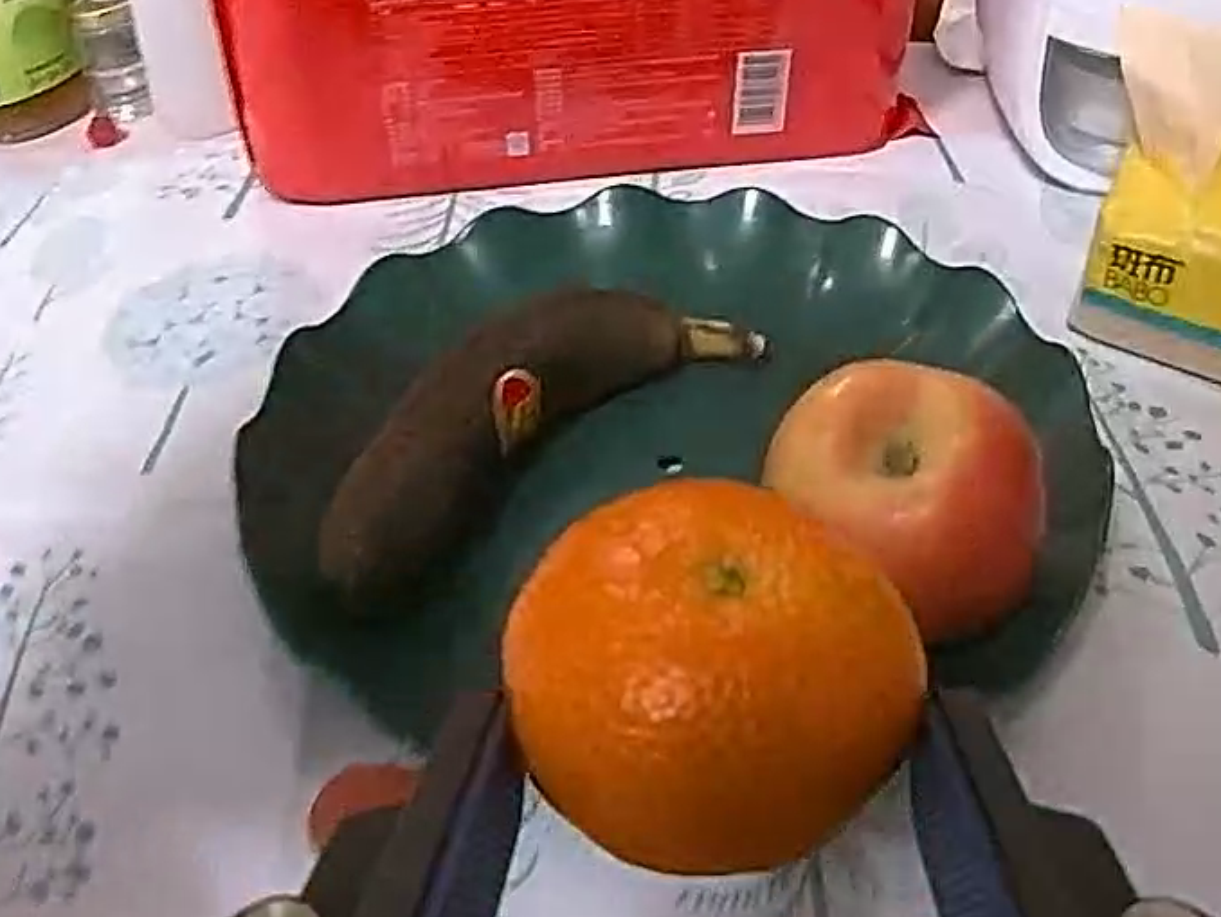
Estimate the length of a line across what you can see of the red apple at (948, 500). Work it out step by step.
True size ≈ 6.8 cm
Opposite edges: (820, 379), (1032, 579)
Size in the image = √((1032 − 820)² + (579 − 379)²) = 291 px
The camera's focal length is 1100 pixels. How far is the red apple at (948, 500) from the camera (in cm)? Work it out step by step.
Distance = focal length × true size / size in the image = 1100 × 6.8 / 291 = 25.7 cm
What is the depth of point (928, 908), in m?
0.221
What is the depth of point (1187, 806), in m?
0.238
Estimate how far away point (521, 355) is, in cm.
30.5
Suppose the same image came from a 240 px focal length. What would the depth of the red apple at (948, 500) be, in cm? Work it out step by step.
Distance = focal length × true size / size in the image = 240 × 6.8 / 291 = 5.6 cm
